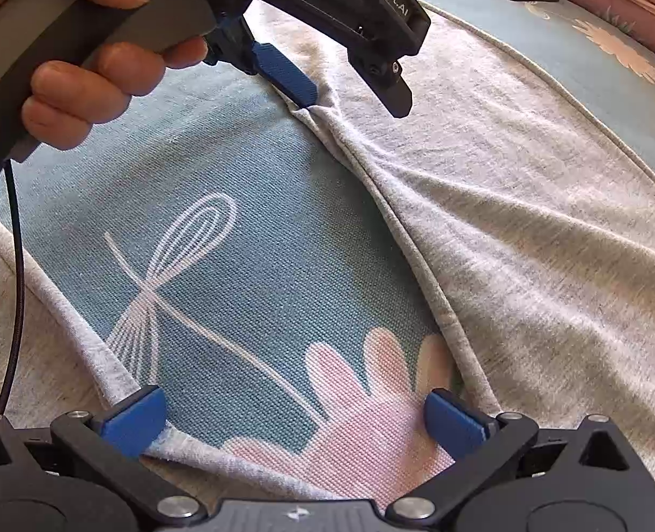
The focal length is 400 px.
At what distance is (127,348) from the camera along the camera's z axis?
0.490 ft

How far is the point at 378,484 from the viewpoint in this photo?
0.414ft

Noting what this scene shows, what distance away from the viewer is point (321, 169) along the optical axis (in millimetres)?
207

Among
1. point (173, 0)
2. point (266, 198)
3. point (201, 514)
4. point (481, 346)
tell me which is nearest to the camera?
point (201, 514)

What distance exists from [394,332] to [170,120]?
19.2cm

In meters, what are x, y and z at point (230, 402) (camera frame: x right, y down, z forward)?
(-0.036, 0.051, 0.141)

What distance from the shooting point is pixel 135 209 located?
0.19 metres

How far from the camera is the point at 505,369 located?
0.490 feet

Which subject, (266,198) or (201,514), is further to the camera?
(266,198)

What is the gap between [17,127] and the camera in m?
0.10

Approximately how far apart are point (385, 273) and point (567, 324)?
0.293ft

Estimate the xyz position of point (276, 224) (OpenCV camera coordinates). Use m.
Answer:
(-0.024, -0.020, 0.187)

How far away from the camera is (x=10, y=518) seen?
0.04m

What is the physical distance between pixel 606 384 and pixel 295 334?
144 mm

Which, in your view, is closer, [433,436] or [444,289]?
[433,436]

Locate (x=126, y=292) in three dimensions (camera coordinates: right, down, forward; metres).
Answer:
(-0.091, 0.010, 0.165)

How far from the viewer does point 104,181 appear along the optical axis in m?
0.20

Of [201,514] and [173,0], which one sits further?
[173,0]

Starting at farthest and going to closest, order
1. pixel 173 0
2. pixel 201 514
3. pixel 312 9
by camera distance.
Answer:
pixel 312 9, pixel 173 0, pixel 201 514

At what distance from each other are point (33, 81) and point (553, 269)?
228 millimetres

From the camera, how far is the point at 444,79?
0.26m

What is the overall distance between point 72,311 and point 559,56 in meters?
0.46

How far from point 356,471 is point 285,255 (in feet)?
0.32
